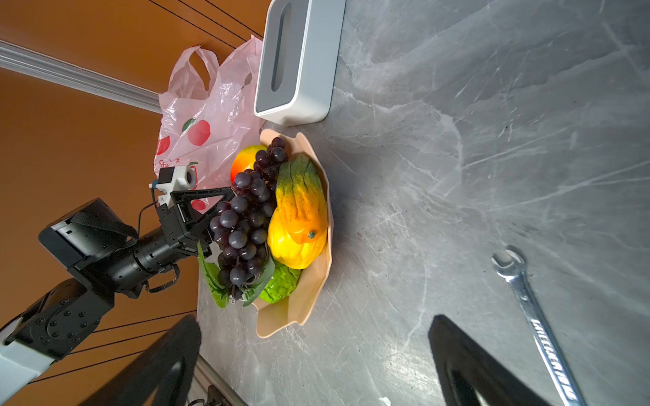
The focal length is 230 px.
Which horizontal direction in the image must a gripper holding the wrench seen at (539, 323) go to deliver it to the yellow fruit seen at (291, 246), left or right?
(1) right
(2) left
2
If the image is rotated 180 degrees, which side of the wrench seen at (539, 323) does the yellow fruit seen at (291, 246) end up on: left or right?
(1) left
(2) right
2
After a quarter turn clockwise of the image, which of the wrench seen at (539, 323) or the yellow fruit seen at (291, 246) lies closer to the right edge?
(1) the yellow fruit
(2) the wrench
1
